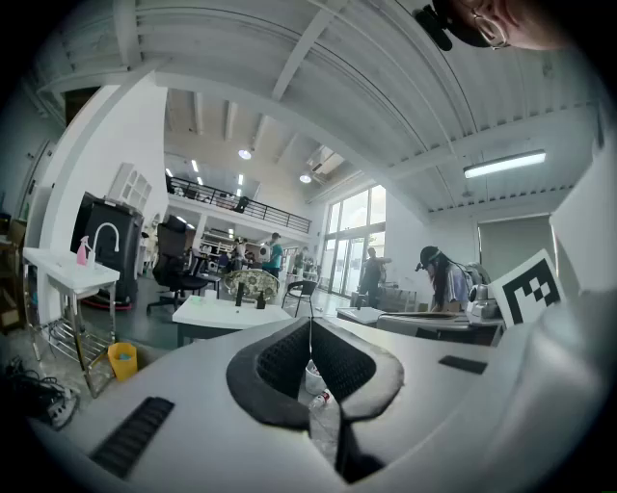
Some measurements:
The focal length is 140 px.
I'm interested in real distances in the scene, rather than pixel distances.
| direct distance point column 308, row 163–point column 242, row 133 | 2.98 m |
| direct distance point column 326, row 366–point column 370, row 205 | 5.59 m |
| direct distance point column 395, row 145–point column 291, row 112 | 1.40 m |
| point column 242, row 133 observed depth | 4.66 m |
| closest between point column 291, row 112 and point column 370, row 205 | Point column 291, row 112 |
